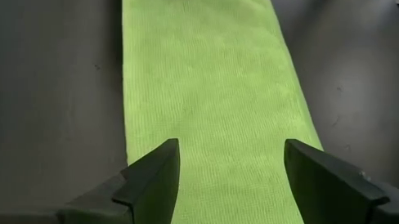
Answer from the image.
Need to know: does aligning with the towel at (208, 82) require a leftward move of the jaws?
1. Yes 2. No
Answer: 1
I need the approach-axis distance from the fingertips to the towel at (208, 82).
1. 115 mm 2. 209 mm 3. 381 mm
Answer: 1
